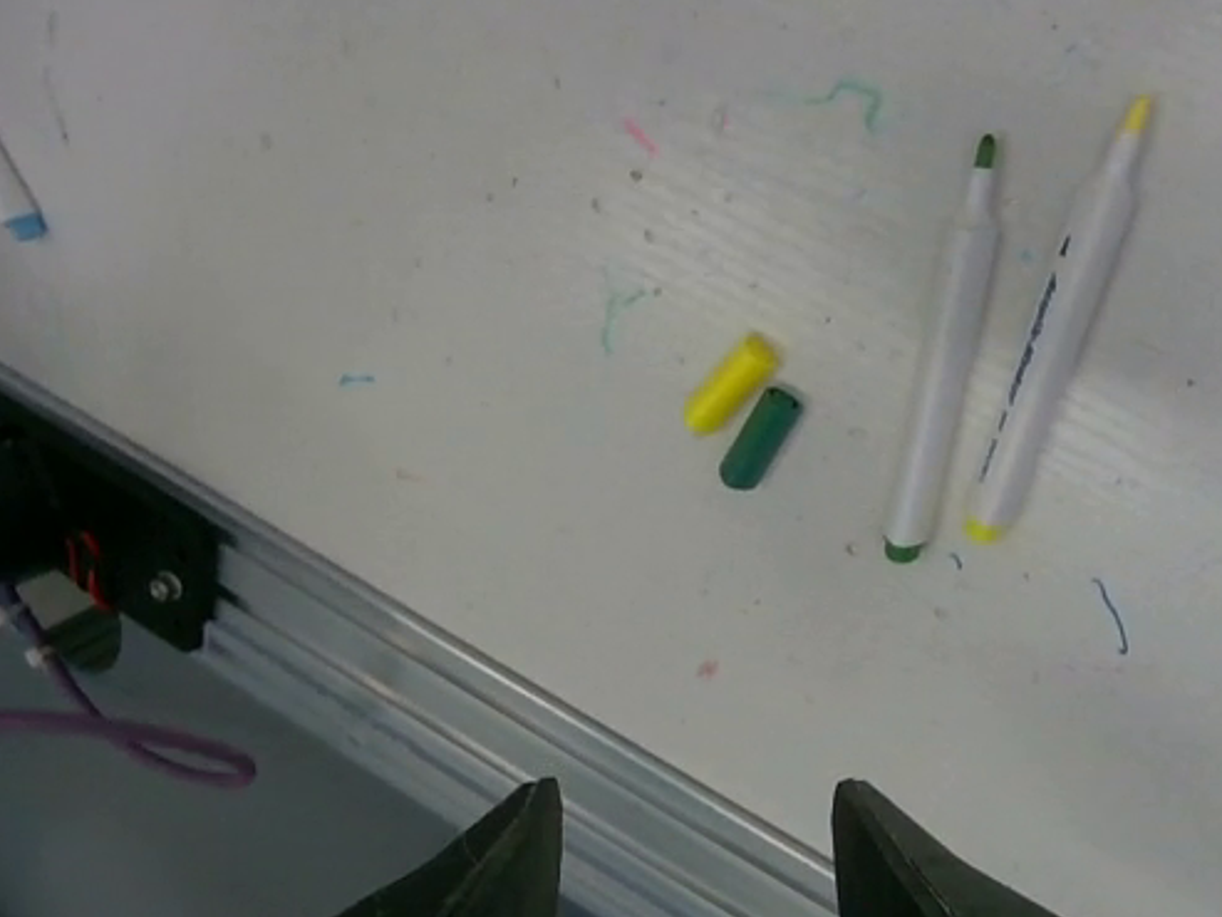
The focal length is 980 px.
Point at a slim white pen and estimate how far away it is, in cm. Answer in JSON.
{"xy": [1106, 204], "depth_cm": 22.5}
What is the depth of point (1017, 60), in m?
0.221
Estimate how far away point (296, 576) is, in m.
0.402
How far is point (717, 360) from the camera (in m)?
0.285
